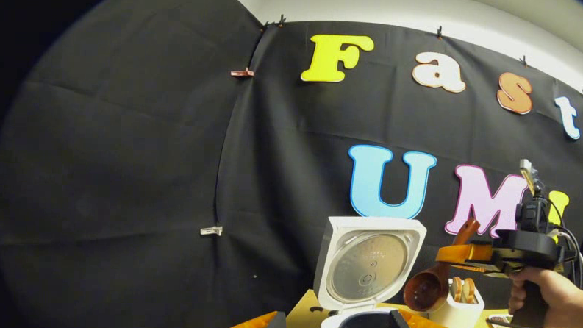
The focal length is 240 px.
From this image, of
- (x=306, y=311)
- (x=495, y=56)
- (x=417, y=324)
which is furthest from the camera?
(x=495, y=56)

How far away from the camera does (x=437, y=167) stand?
759 millimetres

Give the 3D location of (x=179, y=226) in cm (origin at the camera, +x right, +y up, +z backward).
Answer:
(-40.3, -22.6, -73.6)

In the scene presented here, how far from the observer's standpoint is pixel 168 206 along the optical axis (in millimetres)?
700

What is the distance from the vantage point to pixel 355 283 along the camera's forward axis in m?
0.43

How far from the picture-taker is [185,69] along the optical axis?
71.1cm

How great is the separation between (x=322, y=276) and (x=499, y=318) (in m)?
0.76

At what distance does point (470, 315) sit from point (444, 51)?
1.17 m

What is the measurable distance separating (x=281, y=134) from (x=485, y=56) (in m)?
1.05

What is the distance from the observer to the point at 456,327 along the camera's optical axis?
1.210 ft

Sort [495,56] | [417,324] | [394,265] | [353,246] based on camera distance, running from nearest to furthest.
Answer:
[417,324] → [353,246] → [394,265] → [495,56]

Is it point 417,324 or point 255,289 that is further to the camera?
point 255,289

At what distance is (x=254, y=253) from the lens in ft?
2.95

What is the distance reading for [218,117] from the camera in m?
0.90

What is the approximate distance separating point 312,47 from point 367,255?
39.23 inches

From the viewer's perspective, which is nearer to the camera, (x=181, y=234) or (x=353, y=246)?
(x=353, y=246)

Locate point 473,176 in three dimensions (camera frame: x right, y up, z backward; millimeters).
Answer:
(687, -22, -702)

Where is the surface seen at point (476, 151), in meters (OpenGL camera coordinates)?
(0.707, 0.093, -0.712)

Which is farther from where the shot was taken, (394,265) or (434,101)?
(434,101)

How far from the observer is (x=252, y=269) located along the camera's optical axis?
2.941 ft

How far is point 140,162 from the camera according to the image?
603 mm

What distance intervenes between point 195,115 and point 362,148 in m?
0.63

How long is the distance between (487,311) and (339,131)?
40.33 inches
